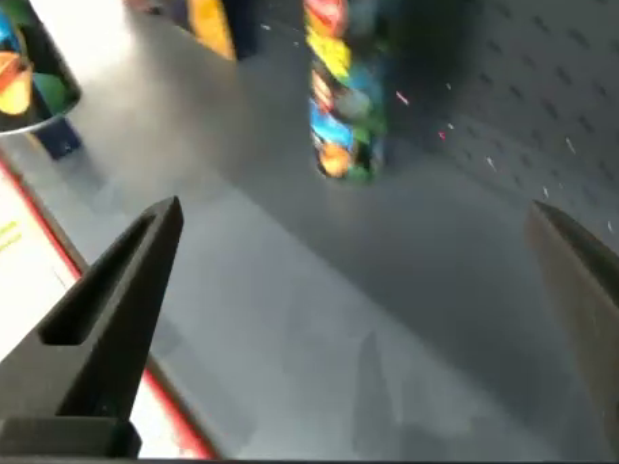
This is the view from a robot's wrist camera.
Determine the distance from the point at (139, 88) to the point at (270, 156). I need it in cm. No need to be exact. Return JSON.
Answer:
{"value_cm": 20}
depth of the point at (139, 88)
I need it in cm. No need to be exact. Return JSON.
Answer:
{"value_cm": 49}
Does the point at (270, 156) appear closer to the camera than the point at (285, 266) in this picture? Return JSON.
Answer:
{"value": false}
